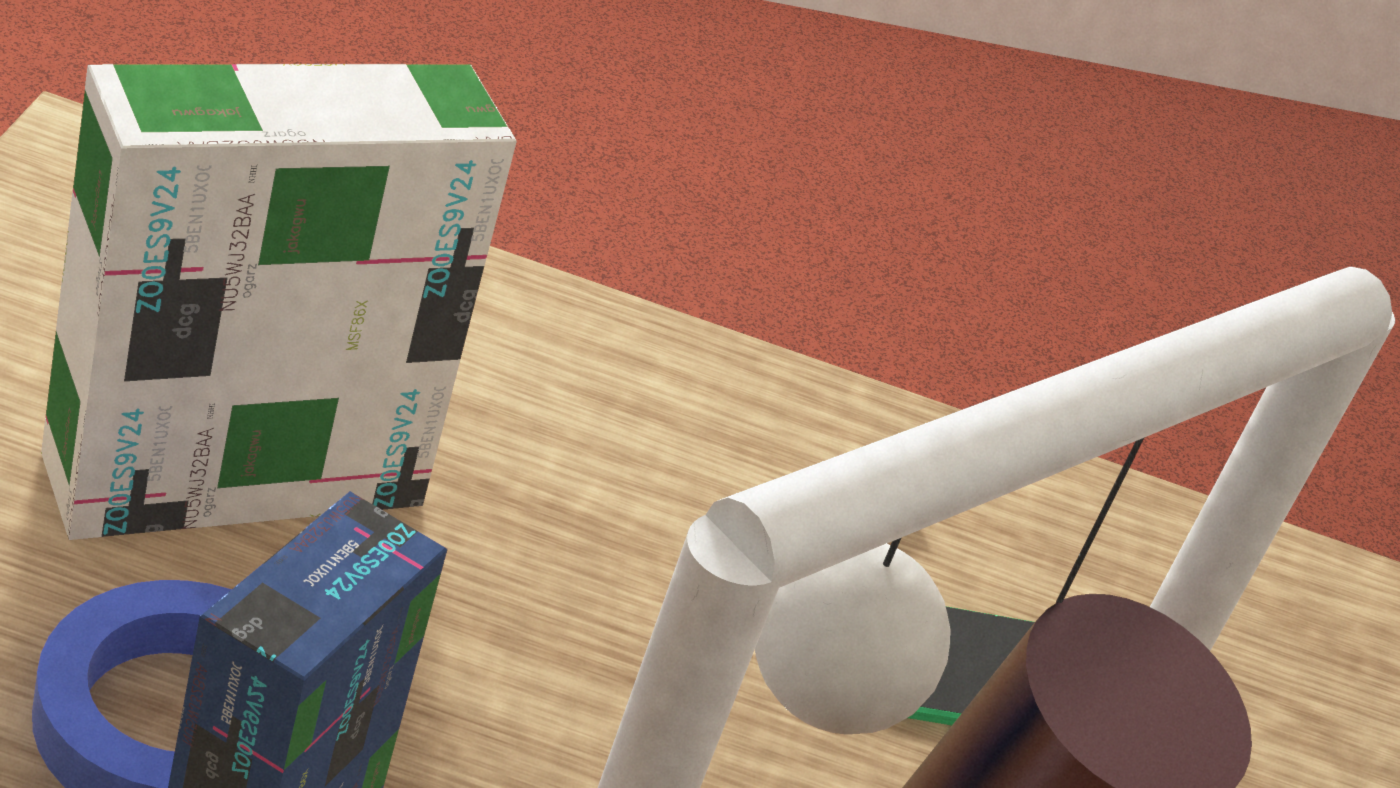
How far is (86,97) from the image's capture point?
92.4 cm

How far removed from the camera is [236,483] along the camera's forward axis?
1023mm

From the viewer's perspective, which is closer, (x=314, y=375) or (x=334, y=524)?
(x=334, y=524)

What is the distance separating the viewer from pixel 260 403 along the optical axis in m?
0.997

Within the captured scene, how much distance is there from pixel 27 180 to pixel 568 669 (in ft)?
1.338

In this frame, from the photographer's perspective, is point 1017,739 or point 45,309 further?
point 45,309

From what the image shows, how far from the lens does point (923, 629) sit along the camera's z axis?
649 mm

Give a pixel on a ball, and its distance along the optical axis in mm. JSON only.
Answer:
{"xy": [856, 643], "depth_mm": 641}

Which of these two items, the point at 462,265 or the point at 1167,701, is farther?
the point at 462,265

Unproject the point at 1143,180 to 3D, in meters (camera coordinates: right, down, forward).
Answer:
(0.622, -0.299, 3.248)

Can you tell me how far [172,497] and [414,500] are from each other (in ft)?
0.384

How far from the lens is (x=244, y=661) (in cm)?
74.6

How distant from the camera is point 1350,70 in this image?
11.636ft

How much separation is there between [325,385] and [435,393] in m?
0.054

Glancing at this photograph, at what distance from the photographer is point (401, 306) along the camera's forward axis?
99.3cm

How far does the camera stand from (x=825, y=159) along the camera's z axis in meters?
3.063

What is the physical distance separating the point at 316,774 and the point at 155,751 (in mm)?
129

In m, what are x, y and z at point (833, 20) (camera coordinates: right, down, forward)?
(0.194, -0.544, 3.374)
